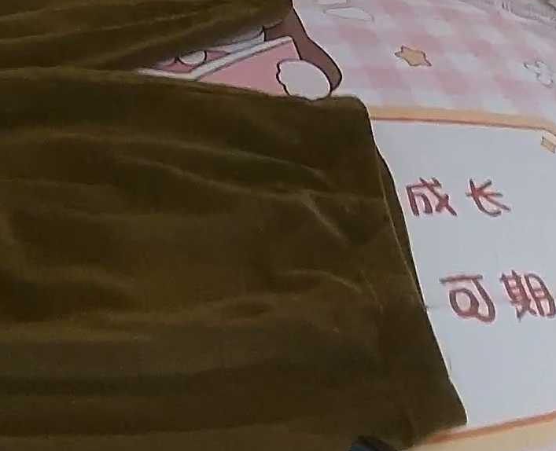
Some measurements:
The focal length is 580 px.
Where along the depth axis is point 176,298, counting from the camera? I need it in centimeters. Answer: 22.8 cm
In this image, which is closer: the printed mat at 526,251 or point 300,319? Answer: point 300,319
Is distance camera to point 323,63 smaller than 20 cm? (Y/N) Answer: N
